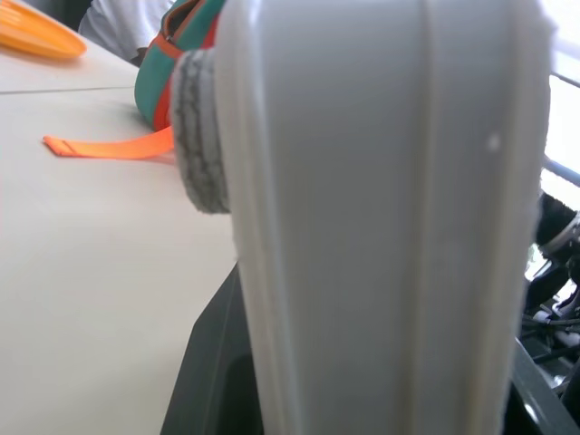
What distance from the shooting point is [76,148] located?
0.287m

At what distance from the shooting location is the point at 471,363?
63 millimetres

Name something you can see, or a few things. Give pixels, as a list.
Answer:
- box (381, 217)

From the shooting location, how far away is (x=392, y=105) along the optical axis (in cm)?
5.2

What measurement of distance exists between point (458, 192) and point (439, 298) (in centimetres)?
1.8

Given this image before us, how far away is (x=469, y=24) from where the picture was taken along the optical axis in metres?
0.050

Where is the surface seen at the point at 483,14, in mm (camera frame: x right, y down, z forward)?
(28, -29, 50)

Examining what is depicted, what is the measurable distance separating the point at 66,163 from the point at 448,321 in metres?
0.289

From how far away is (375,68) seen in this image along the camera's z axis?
5.1 centimetres

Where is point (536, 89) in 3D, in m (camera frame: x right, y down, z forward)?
(0.035, -0.019, 0.050)

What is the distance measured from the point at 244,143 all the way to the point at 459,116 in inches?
1.26

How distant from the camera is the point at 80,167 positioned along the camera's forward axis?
27.2 centimetres

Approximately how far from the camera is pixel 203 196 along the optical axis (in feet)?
0.198

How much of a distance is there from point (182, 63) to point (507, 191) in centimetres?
5.5

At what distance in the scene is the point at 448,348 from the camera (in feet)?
0.205
